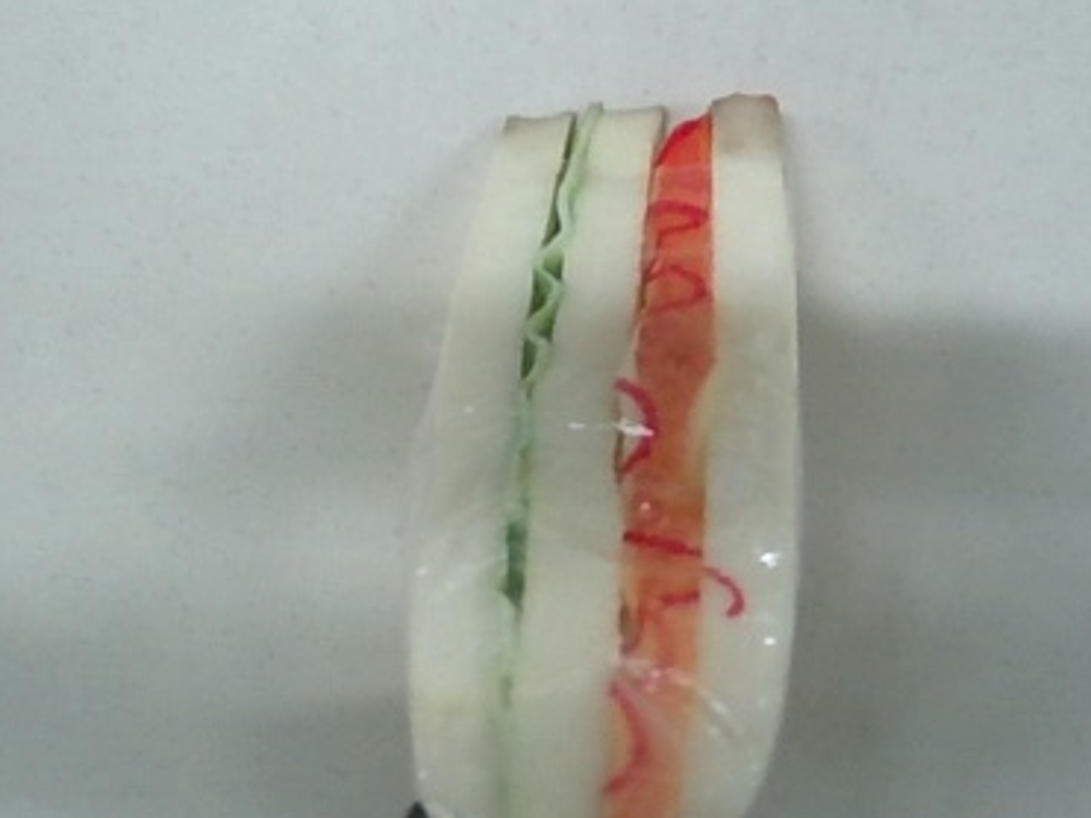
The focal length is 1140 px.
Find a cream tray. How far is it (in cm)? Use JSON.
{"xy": [60, 369], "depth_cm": 19.8}
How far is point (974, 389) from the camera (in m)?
0.205
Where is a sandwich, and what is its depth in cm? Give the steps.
Position in the image: (607, 572)
Edges: (407, 641), (792, 641)
Size in pixels = 792 - 407 = 385 px
Physical size ~ 4.2 cm
Distance from the camera = focal length * physical size / size in pixels = 1140 * 4.2 / 385 = 12.4 cm
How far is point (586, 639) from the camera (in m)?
0.120
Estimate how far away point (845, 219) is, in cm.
19.5
